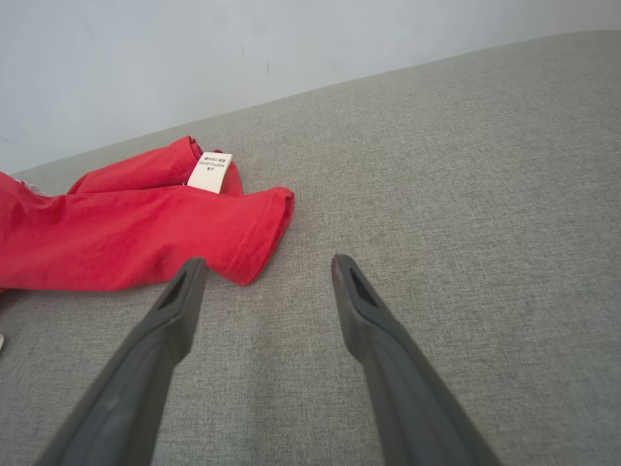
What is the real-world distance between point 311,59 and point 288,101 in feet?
0.605

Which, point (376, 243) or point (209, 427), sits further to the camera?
point (376, 243)

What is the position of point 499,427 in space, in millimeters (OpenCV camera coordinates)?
(74, 76, 128)

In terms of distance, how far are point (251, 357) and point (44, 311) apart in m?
0.162

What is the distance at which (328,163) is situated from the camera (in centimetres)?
24.6

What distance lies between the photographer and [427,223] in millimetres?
190

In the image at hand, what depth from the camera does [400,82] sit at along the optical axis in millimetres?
336

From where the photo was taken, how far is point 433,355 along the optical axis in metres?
0.147

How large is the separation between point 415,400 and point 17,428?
22.2cm

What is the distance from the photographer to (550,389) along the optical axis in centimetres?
13.2

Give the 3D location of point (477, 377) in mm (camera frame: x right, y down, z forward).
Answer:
(70, 61, 140)

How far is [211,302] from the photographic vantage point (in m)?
0.181

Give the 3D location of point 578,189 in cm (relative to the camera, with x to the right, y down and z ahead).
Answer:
(15.1, -2.4, 18.9)

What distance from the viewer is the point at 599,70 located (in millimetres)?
282

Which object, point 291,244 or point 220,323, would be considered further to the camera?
point 291,244

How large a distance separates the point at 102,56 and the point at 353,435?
2.042ft

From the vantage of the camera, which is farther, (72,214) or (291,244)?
(72,214)

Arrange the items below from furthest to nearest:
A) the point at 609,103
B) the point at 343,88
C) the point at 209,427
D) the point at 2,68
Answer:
the point at 2,68 → the point at 343,88 → the point at 609,103 → the point at 209,427

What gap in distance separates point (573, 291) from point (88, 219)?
0.292 metres

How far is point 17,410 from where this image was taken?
0.163 meters

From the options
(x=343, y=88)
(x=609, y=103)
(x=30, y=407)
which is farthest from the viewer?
(x=343, y=88)

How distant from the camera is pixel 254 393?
0.148 m

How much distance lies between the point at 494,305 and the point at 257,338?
11.5 centimetres
